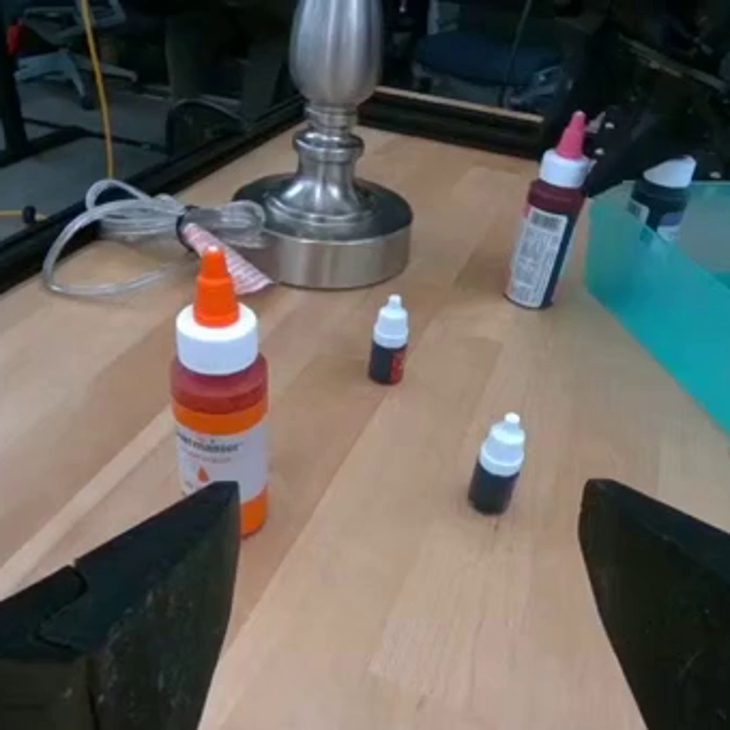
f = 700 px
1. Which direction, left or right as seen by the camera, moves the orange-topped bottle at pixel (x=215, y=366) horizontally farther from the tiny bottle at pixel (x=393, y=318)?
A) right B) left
B)
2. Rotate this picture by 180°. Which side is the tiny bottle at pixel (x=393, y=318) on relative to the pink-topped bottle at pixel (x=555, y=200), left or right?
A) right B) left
A)
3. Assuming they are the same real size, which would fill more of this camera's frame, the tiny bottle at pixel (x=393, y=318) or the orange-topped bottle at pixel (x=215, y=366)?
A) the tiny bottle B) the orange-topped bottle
B)
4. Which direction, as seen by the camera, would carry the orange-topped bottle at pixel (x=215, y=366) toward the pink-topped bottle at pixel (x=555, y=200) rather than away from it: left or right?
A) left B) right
B)
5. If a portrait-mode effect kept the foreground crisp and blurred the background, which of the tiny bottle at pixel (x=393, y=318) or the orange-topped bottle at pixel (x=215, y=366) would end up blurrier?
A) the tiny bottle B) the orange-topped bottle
A)
